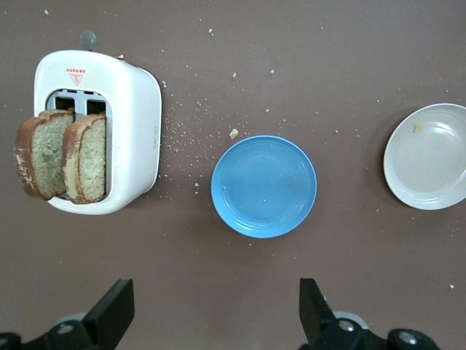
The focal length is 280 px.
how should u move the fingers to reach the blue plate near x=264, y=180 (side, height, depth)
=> right by 6.6 cm / up by 2.4 cm / forward by 38.3 cm
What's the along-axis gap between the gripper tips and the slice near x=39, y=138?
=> 16.5 cm
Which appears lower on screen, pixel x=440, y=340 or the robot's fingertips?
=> pixel x=440, y=340
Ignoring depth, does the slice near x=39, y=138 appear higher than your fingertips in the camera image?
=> yes
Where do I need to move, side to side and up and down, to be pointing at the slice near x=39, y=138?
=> left by 21.5 cm / up by 9.4 cm
